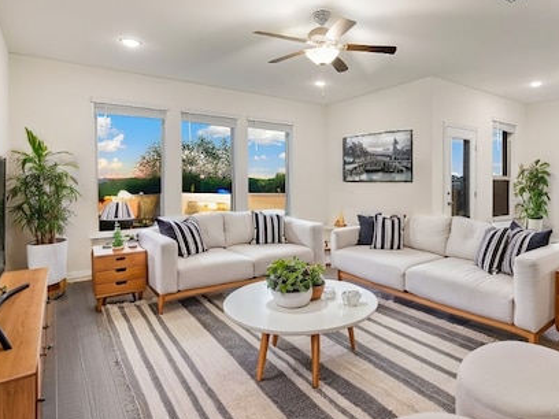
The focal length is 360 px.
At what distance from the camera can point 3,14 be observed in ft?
10.7

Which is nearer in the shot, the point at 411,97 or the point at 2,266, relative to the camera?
the point at 2,266

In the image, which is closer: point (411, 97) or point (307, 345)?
point (307, 345)

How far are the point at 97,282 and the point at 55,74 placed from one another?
2481 mm

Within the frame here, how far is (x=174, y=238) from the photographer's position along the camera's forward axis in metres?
3.92

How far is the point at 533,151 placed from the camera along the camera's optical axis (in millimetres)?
5854

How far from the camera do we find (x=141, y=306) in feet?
12.3

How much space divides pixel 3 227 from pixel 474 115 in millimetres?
5467

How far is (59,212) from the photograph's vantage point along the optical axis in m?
4.17

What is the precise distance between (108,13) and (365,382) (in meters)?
3.43

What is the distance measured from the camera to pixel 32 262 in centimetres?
403

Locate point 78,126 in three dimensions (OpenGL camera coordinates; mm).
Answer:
(-2300, 990, -4555)

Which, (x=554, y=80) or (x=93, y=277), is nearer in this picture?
(x=93, y=277)

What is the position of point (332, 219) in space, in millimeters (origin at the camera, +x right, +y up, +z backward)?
(988, -175, -6352)

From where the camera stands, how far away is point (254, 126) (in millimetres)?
5695

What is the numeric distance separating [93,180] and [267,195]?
7.97ft

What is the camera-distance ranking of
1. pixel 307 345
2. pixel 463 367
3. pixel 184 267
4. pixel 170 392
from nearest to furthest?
pixel 463 367, pixel 170 392, pixel 307 345, pixel 184 267

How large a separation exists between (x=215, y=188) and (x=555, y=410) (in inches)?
192

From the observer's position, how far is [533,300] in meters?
2.25

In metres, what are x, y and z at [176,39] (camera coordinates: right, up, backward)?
(-0.97, 1.67, -3.58)

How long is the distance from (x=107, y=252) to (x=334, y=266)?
2312 mm

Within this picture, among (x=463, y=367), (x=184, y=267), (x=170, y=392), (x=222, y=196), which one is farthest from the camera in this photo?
(x=222, y=196)

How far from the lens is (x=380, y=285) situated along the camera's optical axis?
138 inches
